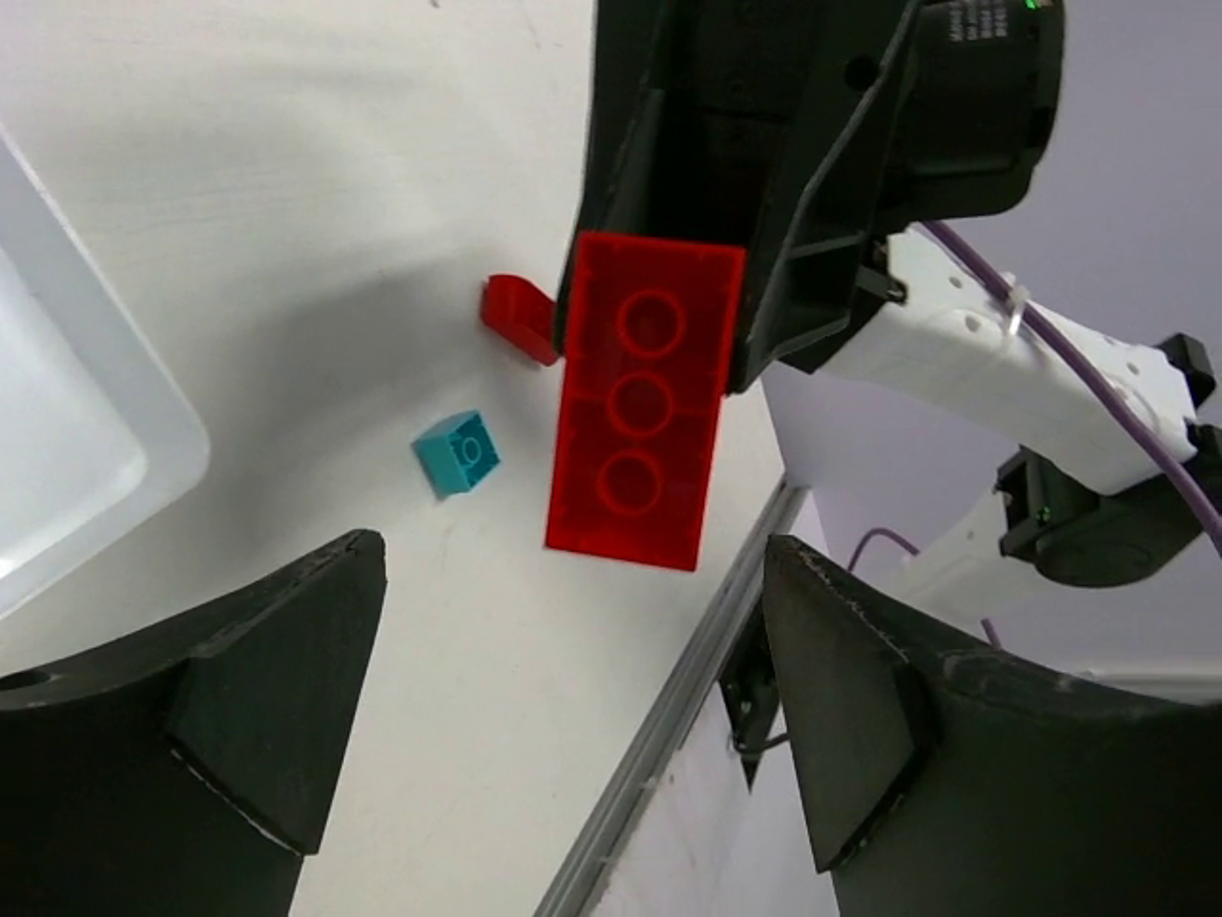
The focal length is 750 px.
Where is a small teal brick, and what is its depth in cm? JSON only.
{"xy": [455, 449], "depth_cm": 37.7}
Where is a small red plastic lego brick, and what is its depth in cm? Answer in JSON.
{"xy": [655, 300], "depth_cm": 14.5}
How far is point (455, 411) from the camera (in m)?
0.409
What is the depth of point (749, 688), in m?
0.671
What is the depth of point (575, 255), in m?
0.161
